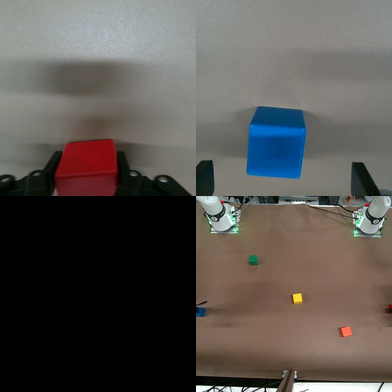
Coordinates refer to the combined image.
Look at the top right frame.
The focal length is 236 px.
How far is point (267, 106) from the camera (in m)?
0.245
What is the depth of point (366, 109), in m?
0.252
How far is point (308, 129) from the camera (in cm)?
25.3
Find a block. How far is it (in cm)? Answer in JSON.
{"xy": [276, 143], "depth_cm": 20.4}
